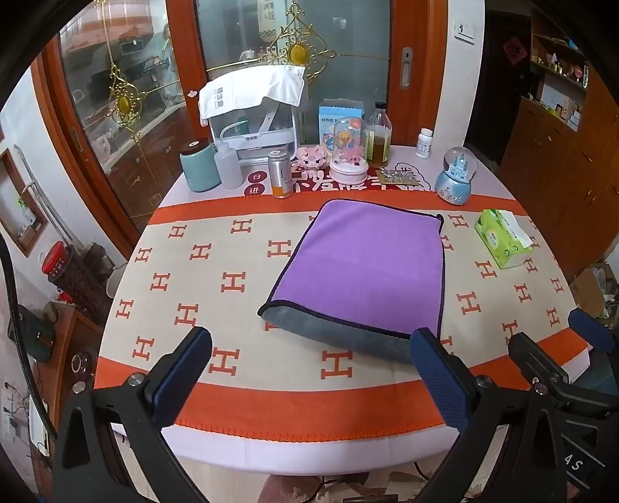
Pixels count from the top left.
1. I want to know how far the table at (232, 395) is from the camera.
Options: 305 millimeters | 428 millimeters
305 millimeters
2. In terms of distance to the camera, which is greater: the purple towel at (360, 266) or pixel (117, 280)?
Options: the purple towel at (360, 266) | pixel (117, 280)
pixel (117, 280)
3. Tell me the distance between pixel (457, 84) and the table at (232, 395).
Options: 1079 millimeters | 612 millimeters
1079 millimeters
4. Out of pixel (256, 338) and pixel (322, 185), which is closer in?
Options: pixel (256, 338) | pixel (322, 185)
pixel (256, 338)
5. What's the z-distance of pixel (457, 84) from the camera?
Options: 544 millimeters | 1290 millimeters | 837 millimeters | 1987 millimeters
544 millimeters
